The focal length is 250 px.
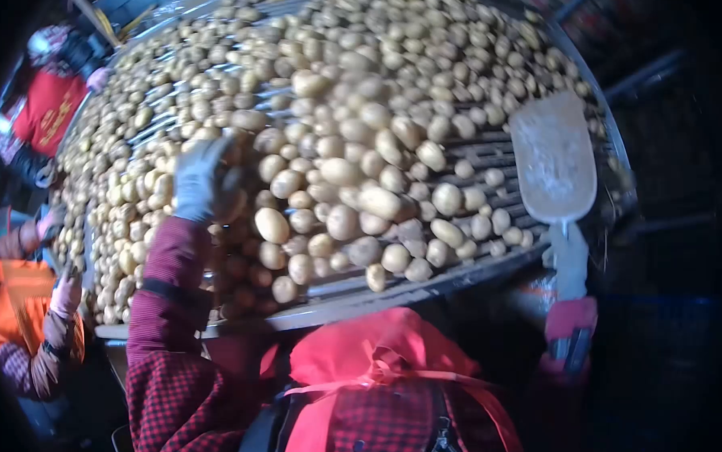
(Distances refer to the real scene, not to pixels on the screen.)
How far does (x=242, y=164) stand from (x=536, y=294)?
1.208 m

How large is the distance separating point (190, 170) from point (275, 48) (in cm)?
32.9

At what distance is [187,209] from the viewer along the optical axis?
30.9 centimetres

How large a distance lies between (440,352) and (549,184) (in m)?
0.396

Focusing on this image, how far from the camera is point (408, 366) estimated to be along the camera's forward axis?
0.201 m

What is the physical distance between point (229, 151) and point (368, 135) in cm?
24.8

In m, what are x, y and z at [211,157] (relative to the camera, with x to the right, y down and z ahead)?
(-0.235, -0.109, 0.327)

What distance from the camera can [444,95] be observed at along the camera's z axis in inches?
18.88

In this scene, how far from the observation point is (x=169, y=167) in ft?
1.203

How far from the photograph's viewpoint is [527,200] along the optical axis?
1.359 ft

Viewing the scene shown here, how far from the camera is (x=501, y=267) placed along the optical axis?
0.429 m

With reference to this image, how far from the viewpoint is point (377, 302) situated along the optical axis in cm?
38.5

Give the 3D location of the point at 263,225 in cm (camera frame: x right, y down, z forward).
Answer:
(-15.7, -0.1, 37.9)

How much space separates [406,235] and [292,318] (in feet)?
0.774

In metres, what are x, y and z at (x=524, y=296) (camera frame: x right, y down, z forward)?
(0.761, 0.325, 0.935)

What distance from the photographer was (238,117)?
410 mm

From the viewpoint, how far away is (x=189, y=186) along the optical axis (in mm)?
307

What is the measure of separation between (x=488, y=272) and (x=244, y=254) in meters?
0.448
